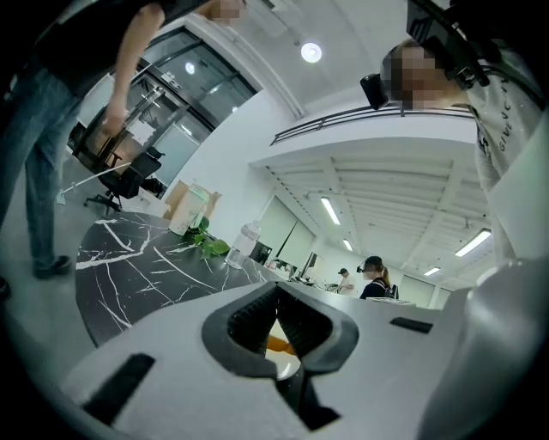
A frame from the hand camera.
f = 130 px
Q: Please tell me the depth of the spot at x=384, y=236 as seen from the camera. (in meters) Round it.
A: About 3.1 m.
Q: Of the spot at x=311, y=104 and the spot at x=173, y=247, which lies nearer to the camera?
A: The spot at x=173, y=247 is closest.
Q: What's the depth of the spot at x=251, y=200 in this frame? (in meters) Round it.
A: 3.6 m or so.
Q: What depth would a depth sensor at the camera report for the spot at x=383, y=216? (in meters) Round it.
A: It's 2.5 m away.
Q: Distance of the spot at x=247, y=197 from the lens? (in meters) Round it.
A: About 3.5 m.
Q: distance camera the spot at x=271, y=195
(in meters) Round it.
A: 4.0 m, roughly.
